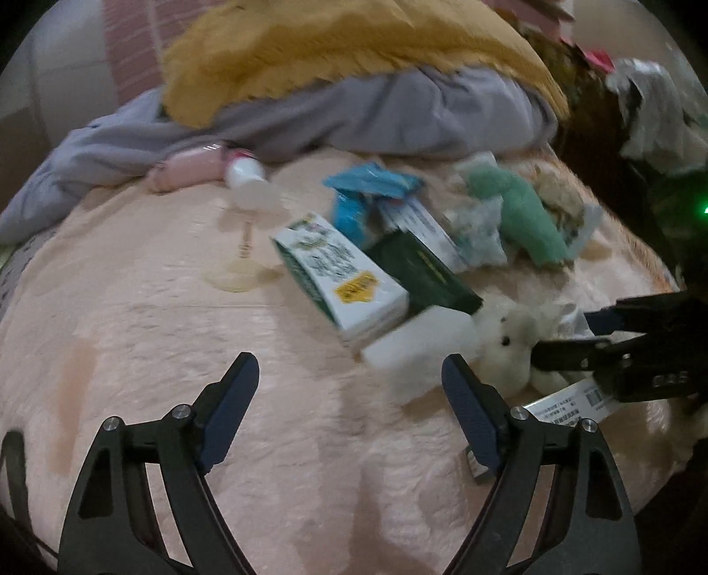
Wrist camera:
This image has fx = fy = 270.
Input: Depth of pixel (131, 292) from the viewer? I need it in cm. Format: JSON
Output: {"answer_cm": 21.4}
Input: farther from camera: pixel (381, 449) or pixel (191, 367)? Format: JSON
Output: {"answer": "pixel (191, 367)"}
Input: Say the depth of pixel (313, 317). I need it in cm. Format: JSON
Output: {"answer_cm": 20.2}
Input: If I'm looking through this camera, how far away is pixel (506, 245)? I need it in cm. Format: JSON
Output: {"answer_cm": 21.7}
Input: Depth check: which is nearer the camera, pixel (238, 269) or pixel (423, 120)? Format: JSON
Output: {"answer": "pixel (238, 269)"}
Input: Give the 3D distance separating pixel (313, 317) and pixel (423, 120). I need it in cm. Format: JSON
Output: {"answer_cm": 26.3}
